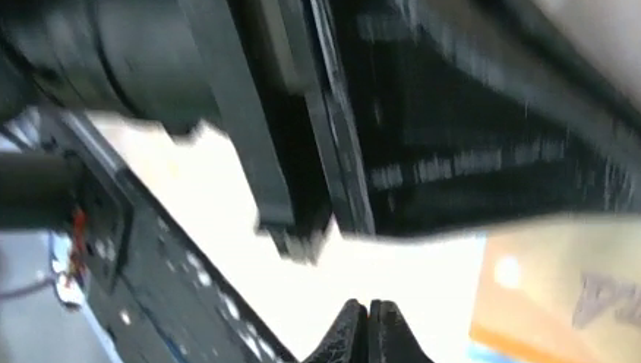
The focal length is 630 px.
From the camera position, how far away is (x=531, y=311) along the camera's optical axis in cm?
20.2

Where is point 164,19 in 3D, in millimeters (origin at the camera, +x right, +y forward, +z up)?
(-33, 144, 35)

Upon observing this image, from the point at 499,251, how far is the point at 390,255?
5.4 cm

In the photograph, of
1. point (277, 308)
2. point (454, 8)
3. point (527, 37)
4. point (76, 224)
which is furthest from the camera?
point (76, 224)

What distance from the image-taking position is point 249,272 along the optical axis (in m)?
0.339

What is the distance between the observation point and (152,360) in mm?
413

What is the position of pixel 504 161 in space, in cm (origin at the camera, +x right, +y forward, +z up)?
(4.5, 15.2, 0.5)

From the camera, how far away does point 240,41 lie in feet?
0.412

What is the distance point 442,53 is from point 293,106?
0.035m

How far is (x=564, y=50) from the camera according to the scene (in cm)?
15.1

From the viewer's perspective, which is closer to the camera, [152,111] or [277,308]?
[152,111]

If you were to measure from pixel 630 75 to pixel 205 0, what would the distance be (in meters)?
0.125

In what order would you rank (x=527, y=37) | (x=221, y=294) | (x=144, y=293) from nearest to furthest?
(x=527, y=37) → (x=221, y=294) → (x=144, y=293)

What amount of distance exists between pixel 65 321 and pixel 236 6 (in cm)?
49.2

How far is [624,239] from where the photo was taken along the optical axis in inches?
7.01

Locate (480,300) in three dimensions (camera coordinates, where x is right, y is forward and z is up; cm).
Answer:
(5.7, 21.9, -4.3)

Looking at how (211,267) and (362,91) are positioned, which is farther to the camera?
(211,267)

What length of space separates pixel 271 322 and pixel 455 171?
0.624 feet

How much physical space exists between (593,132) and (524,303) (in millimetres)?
83

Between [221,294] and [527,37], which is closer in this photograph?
[527,37]

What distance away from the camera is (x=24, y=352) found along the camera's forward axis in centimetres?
63.9

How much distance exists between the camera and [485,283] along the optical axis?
0.715ft

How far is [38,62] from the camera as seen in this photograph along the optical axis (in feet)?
0.527
